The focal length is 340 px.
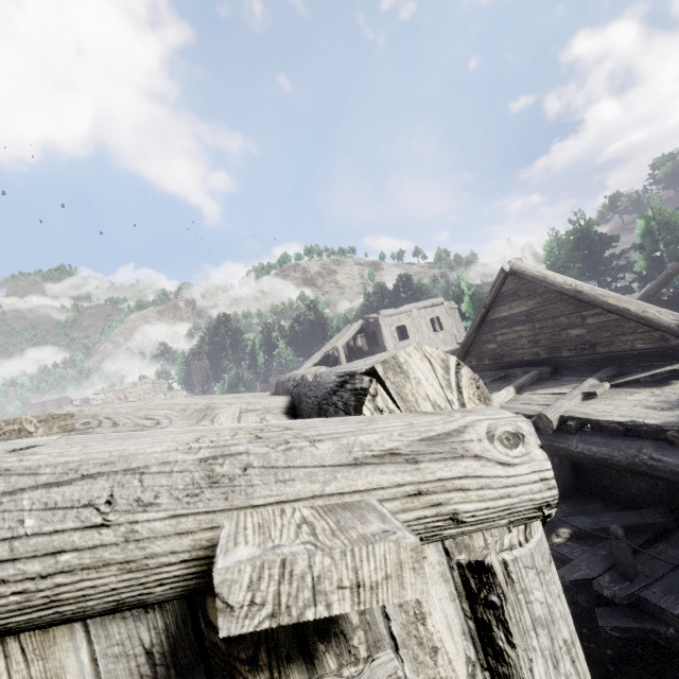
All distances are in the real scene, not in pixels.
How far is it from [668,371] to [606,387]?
98 centimetres

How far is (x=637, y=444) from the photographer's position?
210 inches

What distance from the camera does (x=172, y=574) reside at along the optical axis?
79 cm

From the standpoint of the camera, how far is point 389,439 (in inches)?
40.3

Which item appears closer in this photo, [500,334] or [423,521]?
[423,521]

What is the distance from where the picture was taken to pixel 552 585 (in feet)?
3.41

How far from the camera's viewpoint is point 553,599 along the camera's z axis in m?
1.03

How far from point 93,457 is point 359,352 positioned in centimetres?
2348

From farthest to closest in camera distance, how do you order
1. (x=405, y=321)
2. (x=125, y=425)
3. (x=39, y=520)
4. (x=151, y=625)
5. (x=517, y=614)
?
(x=405, y=321) → (x=125, y=425) → (x=517, y=614) → (x=151, y=625) → (x=39, y=520)

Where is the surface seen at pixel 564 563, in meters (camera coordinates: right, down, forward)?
(4.40, 4.38, 6.63)

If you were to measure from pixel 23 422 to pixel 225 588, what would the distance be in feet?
7.59

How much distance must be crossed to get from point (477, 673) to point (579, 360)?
9.17 metres

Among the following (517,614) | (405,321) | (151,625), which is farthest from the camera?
(405,321)

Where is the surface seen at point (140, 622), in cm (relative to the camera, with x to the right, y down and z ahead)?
(-48, 69, 83)

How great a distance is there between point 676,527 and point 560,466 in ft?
7.49

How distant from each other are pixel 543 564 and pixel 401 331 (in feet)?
71.9

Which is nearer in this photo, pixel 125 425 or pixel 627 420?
pixel 125 425

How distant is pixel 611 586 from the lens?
18.3ft

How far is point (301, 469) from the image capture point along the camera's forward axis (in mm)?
919

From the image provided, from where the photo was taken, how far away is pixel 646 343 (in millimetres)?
6891

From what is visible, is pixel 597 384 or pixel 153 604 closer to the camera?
pixel 153 604

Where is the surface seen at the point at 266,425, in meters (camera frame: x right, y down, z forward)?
(-0.23, 0.27, 1.06)

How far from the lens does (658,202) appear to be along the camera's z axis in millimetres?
20844
